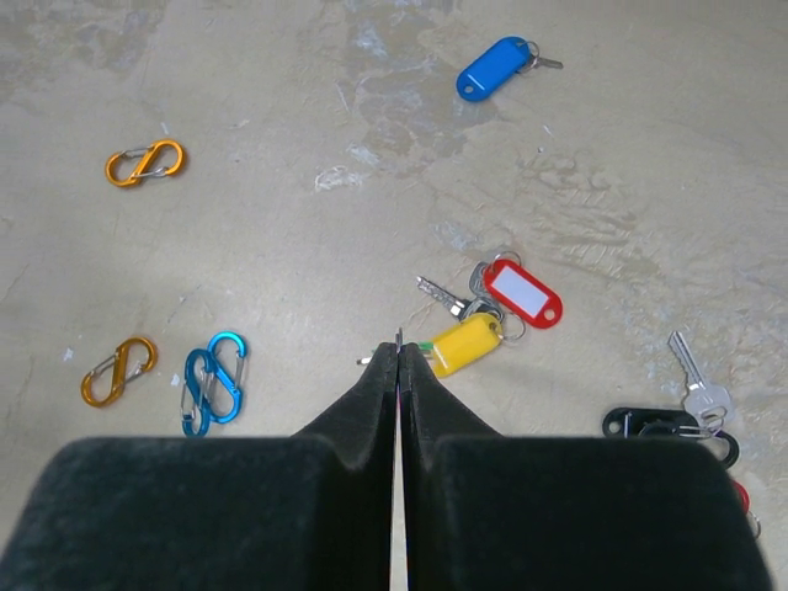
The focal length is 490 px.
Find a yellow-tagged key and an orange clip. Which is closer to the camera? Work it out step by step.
Yellow-tagged key: at (477, 335), depth ≈ 26.5 cm
Orange clip: at (145, 154), depth ≈ 29.9 cm
Compare the depths: 26.5 < 29.9
Closer: yellow-tagged key
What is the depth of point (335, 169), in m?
0.289
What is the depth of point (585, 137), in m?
0.277
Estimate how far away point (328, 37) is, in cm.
29.9
